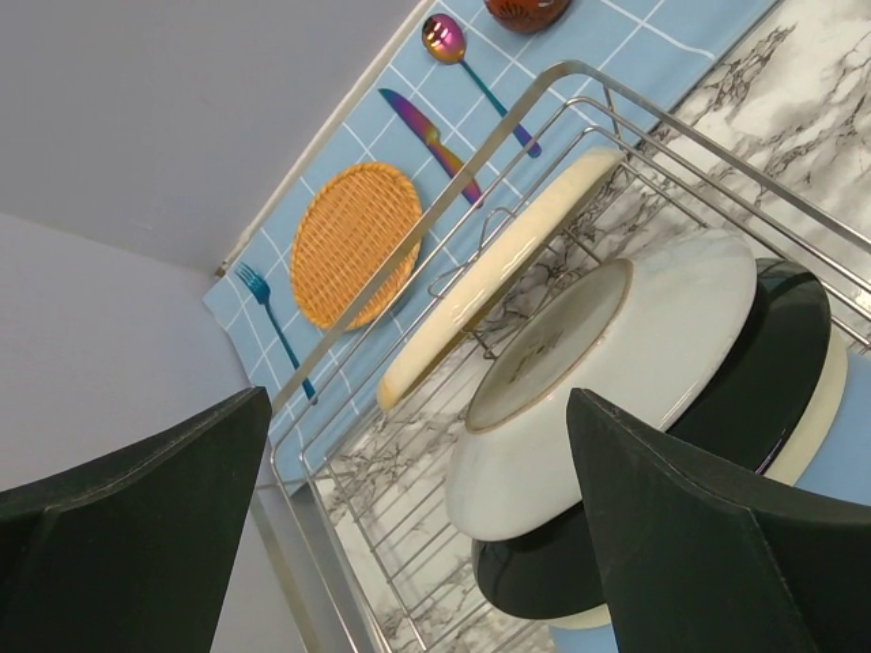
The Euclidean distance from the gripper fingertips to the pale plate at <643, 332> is 123 millimetres.
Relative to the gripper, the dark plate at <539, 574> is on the right.
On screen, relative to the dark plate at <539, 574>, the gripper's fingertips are higher.
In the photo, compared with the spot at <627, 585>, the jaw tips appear higher.
